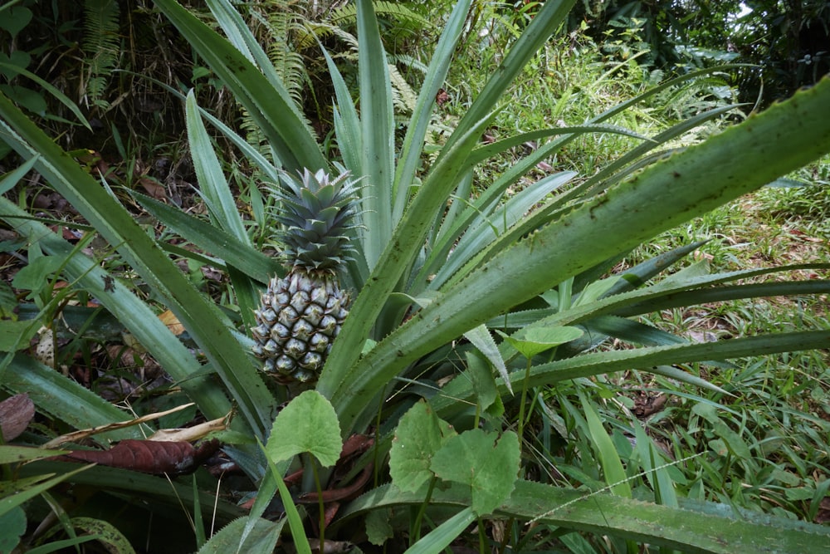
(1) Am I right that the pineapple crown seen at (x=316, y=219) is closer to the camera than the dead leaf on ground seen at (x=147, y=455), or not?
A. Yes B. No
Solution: B. No
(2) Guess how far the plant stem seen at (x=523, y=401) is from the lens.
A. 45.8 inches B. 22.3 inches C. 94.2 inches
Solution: B. 22.3 inches
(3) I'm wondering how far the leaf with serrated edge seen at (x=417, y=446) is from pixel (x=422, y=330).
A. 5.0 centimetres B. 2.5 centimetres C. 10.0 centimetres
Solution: C. 10.0 centimetres
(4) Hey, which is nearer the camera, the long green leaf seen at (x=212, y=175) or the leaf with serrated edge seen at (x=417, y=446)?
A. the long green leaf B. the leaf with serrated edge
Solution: B. the leaf with serrated edge
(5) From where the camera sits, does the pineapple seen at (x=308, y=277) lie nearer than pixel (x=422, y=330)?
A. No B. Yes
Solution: A. No
